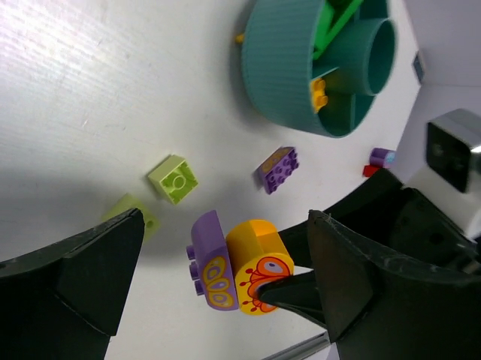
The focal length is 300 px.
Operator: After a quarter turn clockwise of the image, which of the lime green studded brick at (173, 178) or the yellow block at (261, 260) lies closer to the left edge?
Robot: the yellow block
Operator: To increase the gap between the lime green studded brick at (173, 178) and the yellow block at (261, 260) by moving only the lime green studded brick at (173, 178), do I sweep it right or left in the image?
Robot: left
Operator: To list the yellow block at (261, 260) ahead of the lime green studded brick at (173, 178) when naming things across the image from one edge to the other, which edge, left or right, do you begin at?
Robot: right
